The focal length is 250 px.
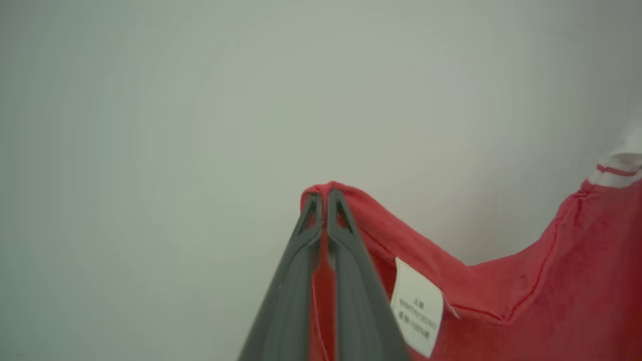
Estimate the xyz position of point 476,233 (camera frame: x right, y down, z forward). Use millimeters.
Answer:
(224, 88, 344)

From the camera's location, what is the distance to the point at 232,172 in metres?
0.248

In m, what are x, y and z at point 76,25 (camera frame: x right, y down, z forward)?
(-0.264, -0.161, 0.249)

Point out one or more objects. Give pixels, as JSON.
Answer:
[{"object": "garment", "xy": [501, 296]}]

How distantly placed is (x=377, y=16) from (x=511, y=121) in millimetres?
251

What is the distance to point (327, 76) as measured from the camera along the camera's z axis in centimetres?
28.3

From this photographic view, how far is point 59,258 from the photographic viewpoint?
0.209 m

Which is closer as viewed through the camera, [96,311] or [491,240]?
[96,311]

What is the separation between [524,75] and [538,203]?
0.215 metres

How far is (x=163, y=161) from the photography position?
0.230 meters

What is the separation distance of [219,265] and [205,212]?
5.7 cm

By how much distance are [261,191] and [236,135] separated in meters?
0.063

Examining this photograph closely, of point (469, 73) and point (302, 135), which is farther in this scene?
point (469, 73)

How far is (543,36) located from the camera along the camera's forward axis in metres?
0.455

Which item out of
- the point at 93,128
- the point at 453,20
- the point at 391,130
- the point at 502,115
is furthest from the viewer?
the point at 453,20

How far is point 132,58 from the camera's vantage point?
0.262 meters

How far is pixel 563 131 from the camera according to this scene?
393 mm

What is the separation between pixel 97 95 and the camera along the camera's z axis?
0.235 m
